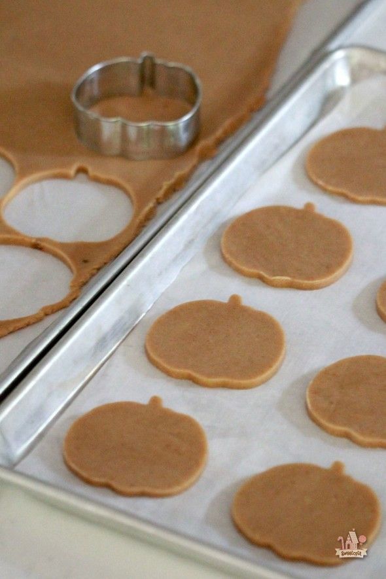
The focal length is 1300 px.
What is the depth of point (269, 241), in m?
0.75
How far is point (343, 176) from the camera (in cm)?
78.9
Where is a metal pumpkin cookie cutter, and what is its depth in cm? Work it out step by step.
Location: (134, 86)
Edge pixels: (74, 107), (199, 106)
Size in pixels = √((199 - 74)² + (107 - 106)²) = 125 px
True size ≈ 7.9 cm
Distance = focal length × true size / size in pixels = 1300 × 7.9 / 125 = 82.2 cm
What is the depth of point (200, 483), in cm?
63.9
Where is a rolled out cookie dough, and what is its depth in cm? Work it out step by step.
Location: (305, 511)
Edge pixels: (231, 508), (379, 513)
Size in pixels = √((379 - 231)² + (513 - 508)²) = 148 px
True size ≈ 7.1 cm
Distance = focal length × true size / size in pixels = 1300 × 7.1 / 148 = 62.4 cm
